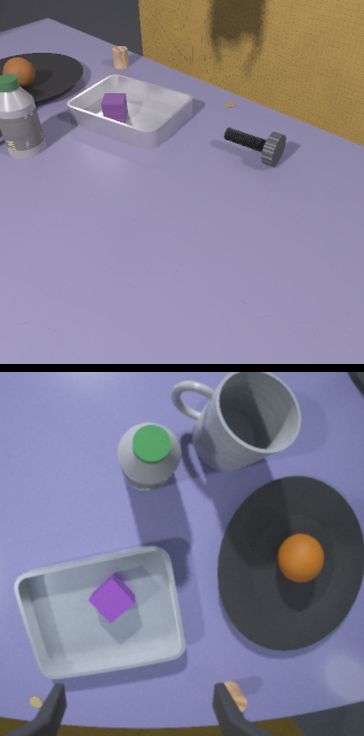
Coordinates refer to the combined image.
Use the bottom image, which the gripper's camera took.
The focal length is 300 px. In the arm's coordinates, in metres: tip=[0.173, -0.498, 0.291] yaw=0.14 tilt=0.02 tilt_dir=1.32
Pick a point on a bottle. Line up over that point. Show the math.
Bottle: at (150, 452)
Spot straight below the gripper: (137, 583)
Gap right in the picture ≈ 0.010 m
Gap up in the picture ≈ 0.128 m
Picture right, in the arm's axes = (cos(yaw), sin(yaw)) = (cos(0.14), sin(0.14)) = (0.990, 0.140)
Picture up, in the arm's axes = (-sin(yaw), cos(yaw)) = (-0.140, 0.990)
Move = gap right × picture right + gap up × picture up = 0.010 × (0.990, 0.140) + 0.128 × (-0.140, 0.990) = (-0.008, 0.128) m
New position = tip + move = (0.173, -0.498) + (-0.008, 0.128) = (0.165, -0.370) m
Length of the move = √((-0.008)² + 0.128²) = 0.128 m
Lined up already (within 0.02 m)? 0.128 ≥ 0.02, so no
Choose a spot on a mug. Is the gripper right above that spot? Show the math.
Mug: at (246, 413)
Spot straight below the gripper: (137, 583)
Gap right in the picture ≈ 0.128 m
Gap up in the picture ≈ 0.204 m
Picture right, in the arm's axes = (cos(yaw), sin(yaw)) = (cos(0.14), sin(0.14)) = (0.990, 0.140)
Picture up, in the arm's axes = (-sin(yaw), cos(yaw)) = (-0.140, 0.990)
Move = gap right × picture right + gap up × picture up = 0.128 × (0.990, 0.140) + 0.204 × (-0.140, 0.990) = (0.098, 0.220) m
New position = tip + move = (0.173, -0.498) + (0.098, 0.220) = (0.271, -0.278) m
Length of the move = √(0.098² + 0.220²) = 0.241 m
Lined up (within 0.02 m)? 0.241 ≥ 0.02, so no
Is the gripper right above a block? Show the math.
Block: at (112, 598)
Spot straight below the gripper: (137, 583)
Gap right in the picture ≈ -0.027 m
Gap up in the picture ≈ -0.007 m
Picture right, in the arm's axes = (cos(yaw), sin(yaw)) = (cos(0.14), sin(0.14)) = (0.990, 0.140)
Picture up, in the arm's axes = (-sin(yaw), cos(yaw)) = (-0.140, 0.990)
Move = gap right × picture right + gap up × picture up = -0.027 × (0.990, 0.140) + (-0.007) × (-0.140, 0.990) = (-0.026, -0.011) m
New position = tip + move = (0.173, -0.498) + (-0.026, -0.011) = (0.147, -0.509) m
Length of the move = √((-0.026)² + (-0.011)²) = 0.028 m
Lined up (within 0.02 m)? 0.028 ≥ 0.02, so no
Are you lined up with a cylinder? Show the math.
Cylinder: at (236, 695)
Spot straight below the gripper: (137, 583)
Gap right in the picture ≈ 0.126 m
Gap up in the picture ≈ -0.140 m
Picture right, in the arm's axes = (cos(yaw), sin(yaw)) = (cos(0.14), sin(0.14)) = (0.990, 0.140)
Picture up, in the arm's axes = (-sin(yaw), cos(yaw)) = (-0.140, 0.990)
Move = gap right × picture right + gap up × picture up = 0.126 × (0.990, 0.140) + (-0.140) × (-0.140, 0.990) = (0.144, -0.121) m
New position = tip + move = (0.173, -0.498) + (0.144, -0.121) = (0.317, -0.619) m
Length of the move = √(0.144² + (-0.121)²) = 0.188 m
Lined up (within 0.02 m)? 0.188 ≥ 0.02, so no
